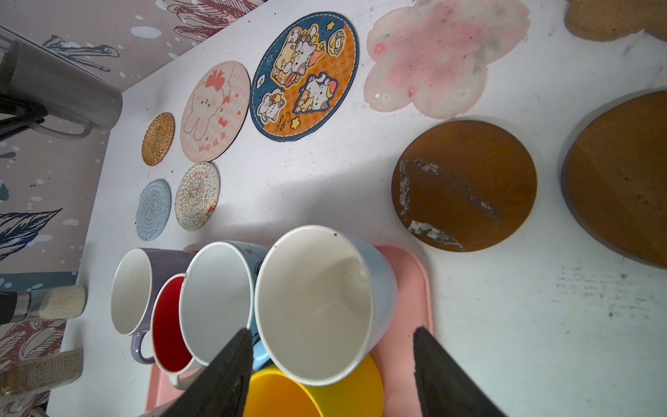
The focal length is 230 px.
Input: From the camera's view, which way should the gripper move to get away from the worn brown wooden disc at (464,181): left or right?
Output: Left
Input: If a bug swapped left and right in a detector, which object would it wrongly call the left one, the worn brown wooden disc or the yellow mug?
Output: The worn brown wooden disc
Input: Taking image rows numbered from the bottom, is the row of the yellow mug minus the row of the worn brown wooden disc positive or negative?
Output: Negative
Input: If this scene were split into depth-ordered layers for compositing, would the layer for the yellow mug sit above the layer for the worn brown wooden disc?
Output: Yes
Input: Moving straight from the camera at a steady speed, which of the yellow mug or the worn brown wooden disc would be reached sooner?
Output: The yellow mug
